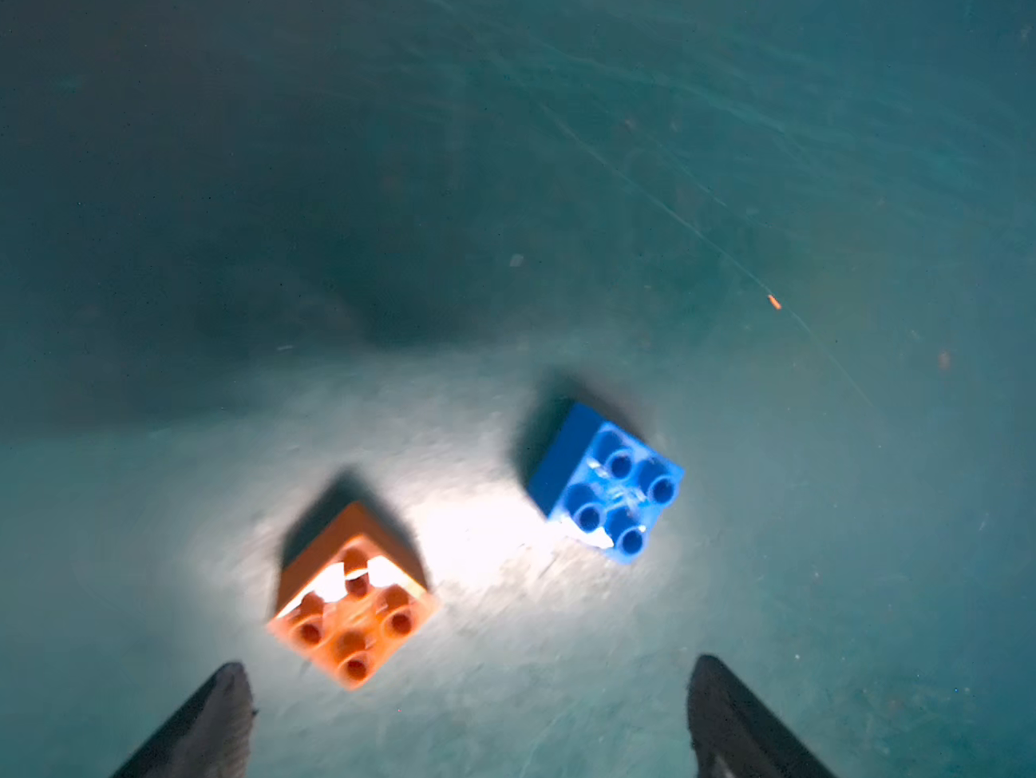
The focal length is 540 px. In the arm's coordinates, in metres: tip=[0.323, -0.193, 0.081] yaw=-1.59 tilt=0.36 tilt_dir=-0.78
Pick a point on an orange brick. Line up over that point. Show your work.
Orange brick: pixel (352, 605)
Where the gripper would land: (415, 485)
Offset right in the picture ≈ -0.020 m
Offset up in the picture ≈ -0.018 m
Picture right, in the arm's axes = (cos(yaw), sin(yaw)) = (cos(-1.59), sin(-1.59)) = (-0.019, -1.000)
Picture up, in the arm's axes = (-sin(yaw), cos(yaw)) = (1.000, -0.019)
Move = offset right * picture right + offset up * picture up = -0.020 * (-0.019, -1.000) + (-0.018) * (1.000, -0.019) = (-0.018, 0.020) m
New position = tip + move = (0.323, -0.193) + (-0.018, 0.020) = (0.305, -0.173) m
Length of the move = sqrt((-0.018)^2 + 0.020^2) = 0.027 m
Already lined up (within 0.02 m)? 0.027 >= 0.02, so no
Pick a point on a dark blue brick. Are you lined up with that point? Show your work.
Dark blue brick: pixel (607, 489)
Where the gripper would land: (415, 485)
Offset right in the picture ≈ 0.052 m
Offset up in the picture ≈ 0.002 m
Picture right, in the arm's axes = (cos(yaw), sin(yaw)) = (cos(-1.59), sin(-1.59)) = (-0.019, -1.000)
Picture up, in the arm's axes = (-sin(yaw), cos(yaw)) = (1.000, -0.019)
Move = offset right * picture right + offset up * picture up = 0.052 * (-0.019, -1.000) + 0.002 * (1.000, -0.019) = (0.001, -0.052) m
New position = tip + move = (0.323, -0.193) + (0.001, -0.052) = (0.324, -0.245) m
Length of the move = sqrt(0.001^2 + (-0.052)^2) = 0.052 m
Lined up (within 0.02 m)? 0.052 >= 0.02, so no
